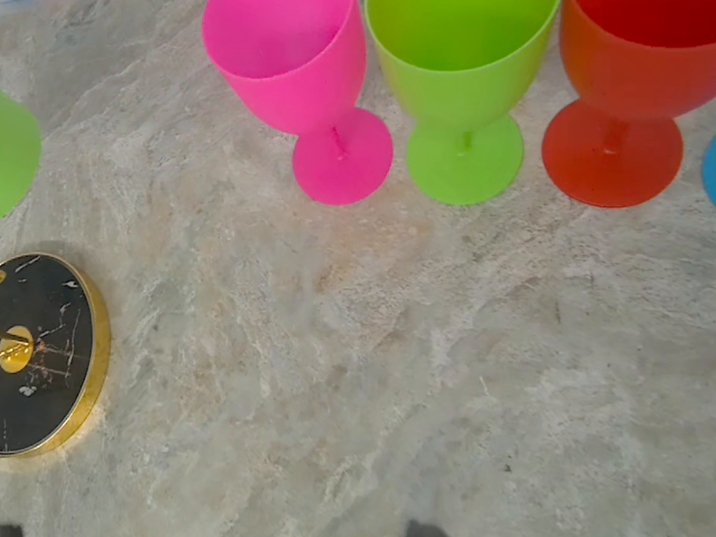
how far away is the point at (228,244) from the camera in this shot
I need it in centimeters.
45.1 cm
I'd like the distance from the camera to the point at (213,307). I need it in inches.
17.3 in
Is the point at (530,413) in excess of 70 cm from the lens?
No
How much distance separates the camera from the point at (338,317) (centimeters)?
42.4 cm
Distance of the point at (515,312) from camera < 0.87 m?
Yes
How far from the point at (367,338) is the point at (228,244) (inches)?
4.9 in
